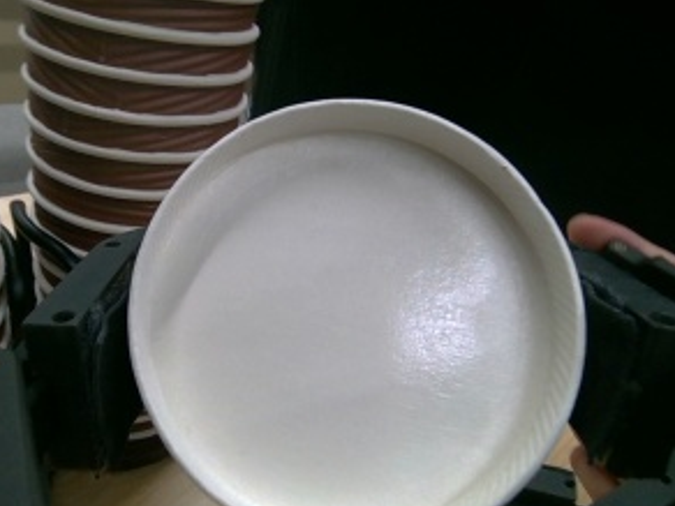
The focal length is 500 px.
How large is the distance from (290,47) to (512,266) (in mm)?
1465

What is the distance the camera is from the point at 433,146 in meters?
0.094

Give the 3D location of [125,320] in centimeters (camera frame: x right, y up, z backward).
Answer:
(-3.7, -1.2, -8.3)

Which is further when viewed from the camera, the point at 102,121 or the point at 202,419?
the point at 102,121

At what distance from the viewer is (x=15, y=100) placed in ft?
4.578

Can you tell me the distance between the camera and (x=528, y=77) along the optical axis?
855 mm

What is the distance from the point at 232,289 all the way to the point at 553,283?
54 millimetres

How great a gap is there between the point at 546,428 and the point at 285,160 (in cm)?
6.0

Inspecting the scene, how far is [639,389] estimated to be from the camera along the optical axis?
8.0 cm

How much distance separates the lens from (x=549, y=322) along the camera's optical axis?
87 mm

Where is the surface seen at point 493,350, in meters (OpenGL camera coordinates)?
(0.026, -0.016, -0.087)

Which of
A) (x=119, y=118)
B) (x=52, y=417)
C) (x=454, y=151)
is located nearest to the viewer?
(x=52, y=417)

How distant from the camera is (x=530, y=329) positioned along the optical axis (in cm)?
8.7

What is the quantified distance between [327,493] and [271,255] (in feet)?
0.132

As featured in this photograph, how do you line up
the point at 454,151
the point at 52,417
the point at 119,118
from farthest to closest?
1. the point at 119,118
2. the point at 454,151
3. the point at 52,417

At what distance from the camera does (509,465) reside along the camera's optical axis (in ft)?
0.251

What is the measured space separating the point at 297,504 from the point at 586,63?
33.77 inches

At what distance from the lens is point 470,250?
92 millimetres

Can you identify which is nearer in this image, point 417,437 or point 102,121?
point 417,437

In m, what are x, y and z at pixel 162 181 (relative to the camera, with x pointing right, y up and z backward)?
(-0.066, 0.027, -0.184)

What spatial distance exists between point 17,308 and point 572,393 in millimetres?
177

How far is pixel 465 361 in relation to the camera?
0.283ft

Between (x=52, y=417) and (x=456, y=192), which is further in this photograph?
(x=456, y=192)
